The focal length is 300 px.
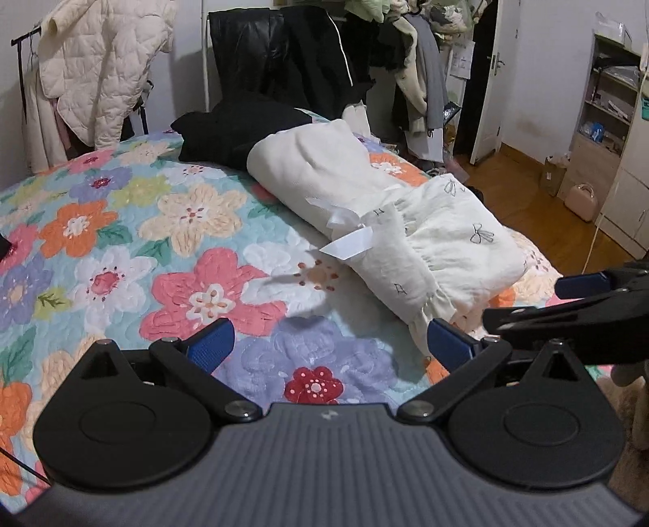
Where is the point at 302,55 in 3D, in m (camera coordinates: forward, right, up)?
(1.012, -0.102, 0.775)

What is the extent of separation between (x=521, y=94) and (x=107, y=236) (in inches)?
116.09

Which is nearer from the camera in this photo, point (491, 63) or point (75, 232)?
point (75, 232)

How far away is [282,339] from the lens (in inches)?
10.53

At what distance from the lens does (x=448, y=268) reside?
258 mm

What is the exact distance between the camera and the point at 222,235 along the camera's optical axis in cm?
38.2

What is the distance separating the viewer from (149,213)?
1.353ft

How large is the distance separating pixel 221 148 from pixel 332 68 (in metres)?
0.800

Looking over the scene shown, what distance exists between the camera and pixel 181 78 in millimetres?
1099

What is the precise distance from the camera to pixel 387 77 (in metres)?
1.418

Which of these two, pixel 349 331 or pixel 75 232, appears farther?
pixel 75 232

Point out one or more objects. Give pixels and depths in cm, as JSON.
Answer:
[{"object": "folded white garment", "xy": [445, 247], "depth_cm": 27.4}, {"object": "white ribbon", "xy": [349, 243], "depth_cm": 25.4}, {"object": "black garment", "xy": [239, 129], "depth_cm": 52.8}]

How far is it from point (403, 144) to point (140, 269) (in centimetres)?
165.2

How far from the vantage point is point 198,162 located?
0.551 metres

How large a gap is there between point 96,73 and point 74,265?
0.829 metres

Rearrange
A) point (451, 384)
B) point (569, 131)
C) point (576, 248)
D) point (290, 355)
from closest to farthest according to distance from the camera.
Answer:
point (451, 384)
point (290, 355)
point (576, 248)
point (569, 131)

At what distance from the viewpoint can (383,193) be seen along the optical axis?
15.22 inches

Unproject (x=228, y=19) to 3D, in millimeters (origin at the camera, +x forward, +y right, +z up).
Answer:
(849, -375, 879)
